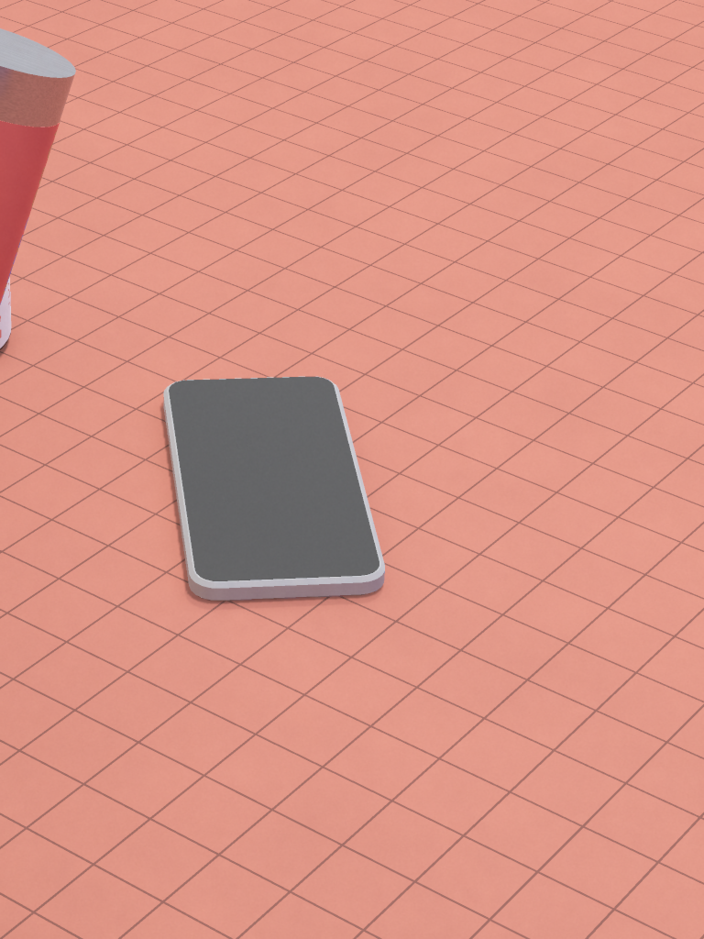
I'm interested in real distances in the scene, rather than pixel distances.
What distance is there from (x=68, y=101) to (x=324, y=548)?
1.364 feet

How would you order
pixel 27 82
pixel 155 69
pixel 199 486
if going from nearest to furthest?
1. pixel 27 82
2. pixel 199 486
3. pixel 155 69

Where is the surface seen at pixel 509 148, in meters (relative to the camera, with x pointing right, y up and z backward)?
(0.075, 0.154, -1.176)

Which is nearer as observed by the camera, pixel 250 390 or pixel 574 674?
pixel 574 674

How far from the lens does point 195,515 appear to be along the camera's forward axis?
2.877ft

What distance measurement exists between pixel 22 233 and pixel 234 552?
0.18 m

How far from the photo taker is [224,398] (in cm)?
94.8

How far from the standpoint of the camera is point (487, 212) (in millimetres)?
1116

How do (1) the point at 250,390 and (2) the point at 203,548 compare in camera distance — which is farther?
(1) the point at 250,390

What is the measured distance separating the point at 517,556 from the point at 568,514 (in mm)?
35

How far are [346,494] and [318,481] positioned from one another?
0.01 metres

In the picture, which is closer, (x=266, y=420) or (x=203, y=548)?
(x=203, y=548)

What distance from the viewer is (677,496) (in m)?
0.92

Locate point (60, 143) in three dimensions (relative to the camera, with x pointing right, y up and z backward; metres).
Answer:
(-0.138, 0.154, -1.157)

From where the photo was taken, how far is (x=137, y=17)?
4.247ft

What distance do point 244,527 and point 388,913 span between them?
0.20 meters

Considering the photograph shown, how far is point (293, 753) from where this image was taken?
778 millimetres

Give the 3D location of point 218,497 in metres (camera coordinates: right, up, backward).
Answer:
(-0.048, -0.010, -0.888)

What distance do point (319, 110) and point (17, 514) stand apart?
1.263 feet

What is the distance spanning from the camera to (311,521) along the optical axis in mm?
877

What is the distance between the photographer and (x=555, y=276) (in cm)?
106.5

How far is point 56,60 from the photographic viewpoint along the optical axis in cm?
70.7

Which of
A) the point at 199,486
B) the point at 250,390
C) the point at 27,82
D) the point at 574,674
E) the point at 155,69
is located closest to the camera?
the point at 27,82
